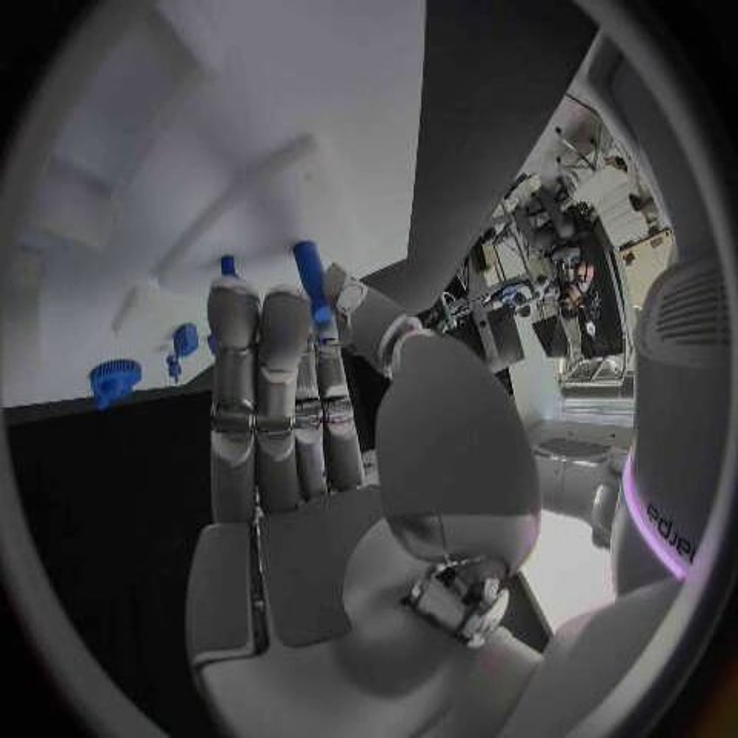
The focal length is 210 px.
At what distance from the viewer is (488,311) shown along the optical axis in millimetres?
1120

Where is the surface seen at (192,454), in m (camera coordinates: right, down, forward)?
(-0.615, 0.248, 0.561)

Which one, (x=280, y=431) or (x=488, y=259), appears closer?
(x=280, y=431)

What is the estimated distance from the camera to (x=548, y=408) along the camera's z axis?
8.028ft

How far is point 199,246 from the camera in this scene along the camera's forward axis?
0.084 m

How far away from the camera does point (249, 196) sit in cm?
7.7

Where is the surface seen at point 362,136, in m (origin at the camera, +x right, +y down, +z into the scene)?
(-0.002, -0.090, 0.076)

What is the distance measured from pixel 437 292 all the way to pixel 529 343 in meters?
3.077

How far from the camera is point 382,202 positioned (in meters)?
0.127

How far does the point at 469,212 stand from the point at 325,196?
0.520 feet

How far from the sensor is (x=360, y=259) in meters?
0.192

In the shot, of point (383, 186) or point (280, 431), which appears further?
point (383, 186)

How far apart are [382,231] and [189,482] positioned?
0.822 m

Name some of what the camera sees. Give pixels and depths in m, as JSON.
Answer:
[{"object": "small blue peg", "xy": [311, 279], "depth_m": 0.119}]

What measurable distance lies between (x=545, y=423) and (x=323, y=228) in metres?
3.743

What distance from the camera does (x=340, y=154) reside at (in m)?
0.082

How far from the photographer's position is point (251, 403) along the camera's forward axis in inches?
2.97
